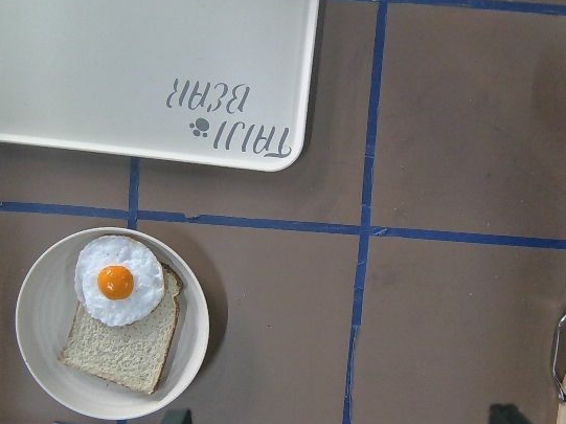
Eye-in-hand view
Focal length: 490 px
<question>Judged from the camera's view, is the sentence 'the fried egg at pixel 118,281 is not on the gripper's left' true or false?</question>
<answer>false</answer>
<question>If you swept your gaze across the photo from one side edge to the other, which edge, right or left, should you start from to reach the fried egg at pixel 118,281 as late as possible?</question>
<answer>right</answer>
